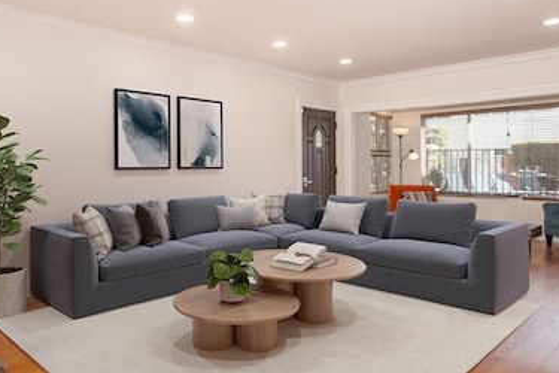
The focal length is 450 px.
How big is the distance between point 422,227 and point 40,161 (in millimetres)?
3612

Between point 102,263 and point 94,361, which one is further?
point 102,263

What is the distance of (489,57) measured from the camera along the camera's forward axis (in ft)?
19.2

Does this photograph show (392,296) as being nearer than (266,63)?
Yes

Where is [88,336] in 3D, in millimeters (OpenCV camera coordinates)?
(-1297, 1015, 2969)

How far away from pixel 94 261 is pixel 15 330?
2.31 ft

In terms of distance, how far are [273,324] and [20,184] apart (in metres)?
2.12

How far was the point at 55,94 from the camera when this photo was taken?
3899 mm

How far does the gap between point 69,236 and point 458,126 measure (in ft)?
24.1

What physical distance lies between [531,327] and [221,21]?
11.4 ft

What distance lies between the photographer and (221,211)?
16.2 ft

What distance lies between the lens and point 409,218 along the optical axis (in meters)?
4.69

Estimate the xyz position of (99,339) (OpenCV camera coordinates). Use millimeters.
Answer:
(-1203, 1015, 2923)

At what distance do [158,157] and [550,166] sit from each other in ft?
20.4

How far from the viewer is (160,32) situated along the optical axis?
4349mm

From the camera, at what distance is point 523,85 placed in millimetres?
5735

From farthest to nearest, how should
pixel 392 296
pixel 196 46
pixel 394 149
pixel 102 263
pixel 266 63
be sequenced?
pixel 394 149 → pixel 266 63 → pixel 196 46 → pixel 392 296 → pixel 102 263

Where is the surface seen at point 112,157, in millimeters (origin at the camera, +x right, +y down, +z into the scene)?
(-1683, -291, 4366)

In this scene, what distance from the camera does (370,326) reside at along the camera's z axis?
11.1 ft

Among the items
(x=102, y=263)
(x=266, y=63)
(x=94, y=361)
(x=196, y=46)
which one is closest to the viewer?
(x=94, y=361)

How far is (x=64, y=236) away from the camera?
329 centimetres

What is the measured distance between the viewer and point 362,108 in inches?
280

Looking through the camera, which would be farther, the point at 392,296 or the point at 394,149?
the point at 394,149
